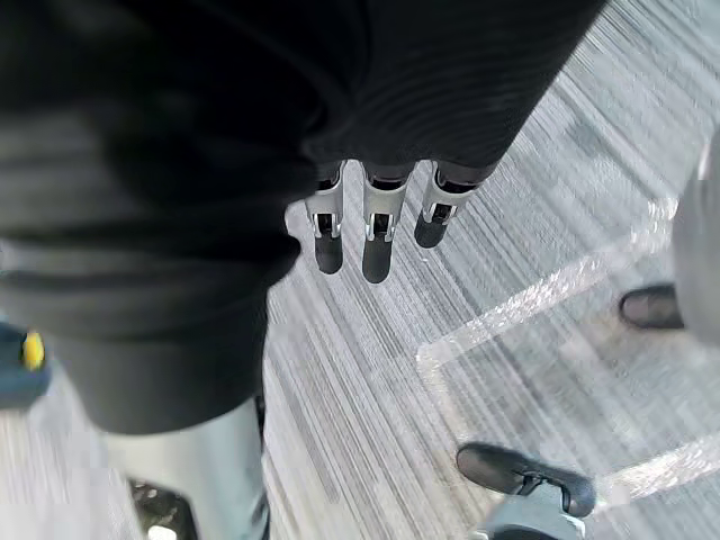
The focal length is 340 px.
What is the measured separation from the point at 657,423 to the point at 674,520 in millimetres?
126

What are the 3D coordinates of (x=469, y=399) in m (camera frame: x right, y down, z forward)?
(0.195, 0.193, 0.556)

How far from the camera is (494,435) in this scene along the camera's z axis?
53.4 cm

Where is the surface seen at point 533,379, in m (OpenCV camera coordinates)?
(0.281, 0.150, 0.522)

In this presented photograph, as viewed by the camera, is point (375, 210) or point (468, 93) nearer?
point (468, 93)

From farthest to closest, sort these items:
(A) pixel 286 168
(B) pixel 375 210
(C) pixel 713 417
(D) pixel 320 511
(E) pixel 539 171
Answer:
(D) pixel 320 511
(E) pixel 539 171
(C) pixel 713 417
(B) pixel 375 210
(A) pixel 286 168

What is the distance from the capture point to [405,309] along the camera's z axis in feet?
2.031

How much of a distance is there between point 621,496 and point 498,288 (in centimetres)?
32.8

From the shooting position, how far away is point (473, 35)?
0.168ft

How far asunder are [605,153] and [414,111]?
24.33 inches

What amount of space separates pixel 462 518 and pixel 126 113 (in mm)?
673

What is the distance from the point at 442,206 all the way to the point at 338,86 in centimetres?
9.6

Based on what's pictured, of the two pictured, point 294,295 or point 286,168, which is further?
point 294,295

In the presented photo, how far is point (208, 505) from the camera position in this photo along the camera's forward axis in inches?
2.23

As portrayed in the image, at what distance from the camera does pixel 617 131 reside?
519 millimetres

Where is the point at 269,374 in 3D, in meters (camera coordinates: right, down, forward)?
(-0.184, 0.208, 0.766)

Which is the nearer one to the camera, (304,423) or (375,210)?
(375,210)

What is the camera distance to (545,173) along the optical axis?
553 mm

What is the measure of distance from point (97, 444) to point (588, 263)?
58.19 inches

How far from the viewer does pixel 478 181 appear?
4.45 inches

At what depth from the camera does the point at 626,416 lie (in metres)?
0.468

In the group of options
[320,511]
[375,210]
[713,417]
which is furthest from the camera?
[320,511]

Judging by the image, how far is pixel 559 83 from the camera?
561 mm
